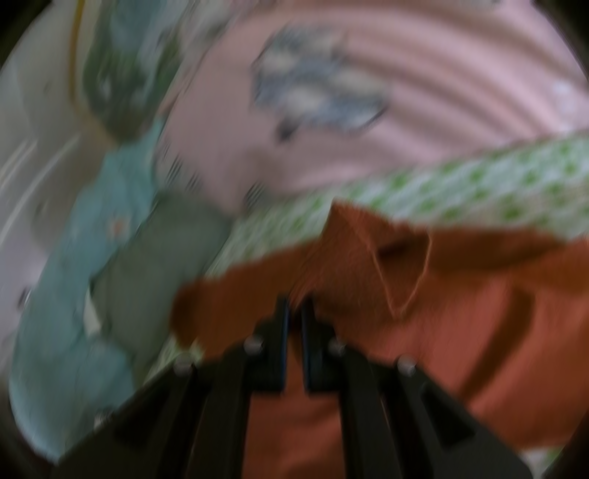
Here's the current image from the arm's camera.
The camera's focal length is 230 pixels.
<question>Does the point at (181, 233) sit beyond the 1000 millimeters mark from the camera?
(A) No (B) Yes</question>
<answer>(A) No</answer>
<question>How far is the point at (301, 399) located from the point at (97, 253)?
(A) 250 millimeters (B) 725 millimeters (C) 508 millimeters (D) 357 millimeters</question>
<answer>(B) 725 millimeters</answer>
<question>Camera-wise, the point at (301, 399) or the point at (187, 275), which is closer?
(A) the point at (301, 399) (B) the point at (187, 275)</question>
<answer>(A) the point at (301, 399)</answer>
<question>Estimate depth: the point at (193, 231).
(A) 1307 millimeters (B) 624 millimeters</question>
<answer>(B) 624 millimeters</answer>
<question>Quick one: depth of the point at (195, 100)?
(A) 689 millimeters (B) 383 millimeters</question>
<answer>(B) 383 millimeters</answer>
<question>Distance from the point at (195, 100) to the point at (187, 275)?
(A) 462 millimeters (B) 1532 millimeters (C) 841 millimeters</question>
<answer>(A) 462 millimeters</answer>
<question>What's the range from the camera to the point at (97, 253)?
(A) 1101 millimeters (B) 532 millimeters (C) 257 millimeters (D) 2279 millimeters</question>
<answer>(B) 532 millimeters</answer>
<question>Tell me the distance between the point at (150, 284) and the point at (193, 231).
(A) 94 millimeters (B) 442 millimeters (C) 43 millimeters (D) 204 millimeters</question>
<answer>(D) 204 millimeters</answer>
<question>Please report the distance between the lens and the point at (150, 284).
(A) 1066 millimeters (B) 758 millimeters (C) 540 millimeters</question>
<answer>(C) 540 millimeters</answer>
